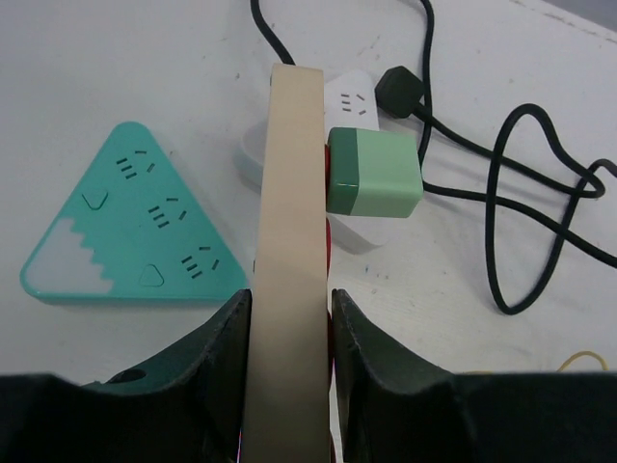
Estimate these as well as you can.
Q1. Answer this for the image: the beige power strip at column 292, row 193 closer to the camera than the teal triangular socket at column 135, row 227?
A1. yes

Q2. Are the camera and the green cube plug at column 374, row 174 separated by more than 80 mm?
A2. yes

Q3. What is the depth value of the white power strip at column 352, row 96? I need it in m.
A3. Roughly 0.303 m from the viewpoint.

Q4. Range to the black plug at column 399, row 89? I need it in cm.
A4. Estimated at 31.2 cm.

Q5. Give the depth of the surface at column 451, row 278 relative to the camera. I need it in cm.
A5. That's 32.1 cm.

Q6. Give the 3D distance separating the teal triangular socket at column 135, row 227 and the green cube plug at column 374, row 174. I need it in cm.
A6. 16.4 cm or so.

